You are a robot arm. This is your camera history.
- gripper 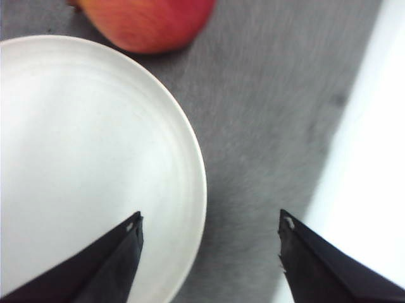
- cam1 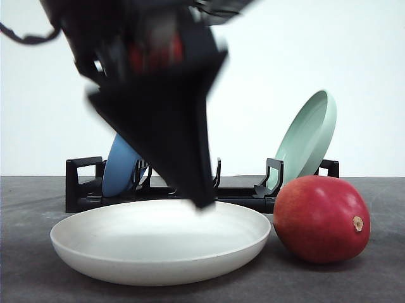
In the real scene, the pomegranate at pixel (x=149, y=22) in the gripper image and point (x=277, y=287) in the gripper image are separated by 7.2 inches, point to point.
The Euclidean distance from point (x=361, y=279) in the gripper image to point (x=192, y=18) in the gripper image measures 5.7 inches.
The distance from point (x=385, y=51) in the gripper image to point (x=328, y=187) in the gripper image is 4.2 inches.
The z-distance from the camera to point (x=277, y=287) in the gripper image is 7.7 inches.
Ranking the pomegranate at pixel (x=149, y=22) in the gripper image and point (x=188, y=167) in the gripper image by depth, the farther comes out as point (x=188, y=167) in the gripper image.
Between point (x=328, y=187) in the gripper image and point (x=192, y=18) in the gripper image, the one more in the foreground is point (x=192, y=18) in the gripper image.
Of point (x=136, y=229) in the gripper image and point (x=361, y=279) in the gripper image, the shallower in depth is point (x=361, y=279) in the gripper image.
